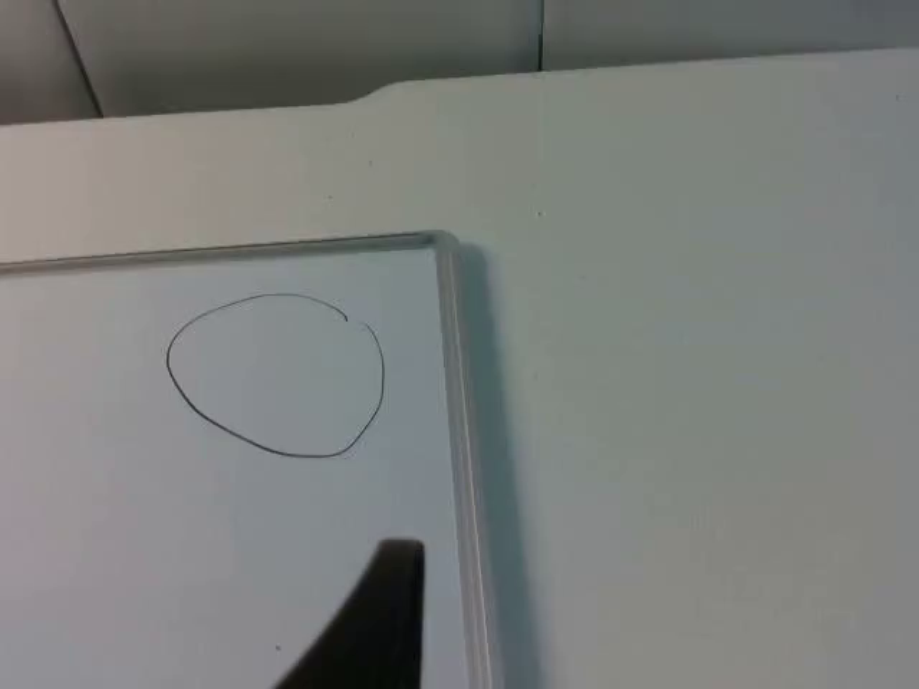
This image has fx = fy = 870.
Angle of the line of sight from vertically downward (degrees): 45
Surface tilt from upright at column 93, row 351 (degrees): 90
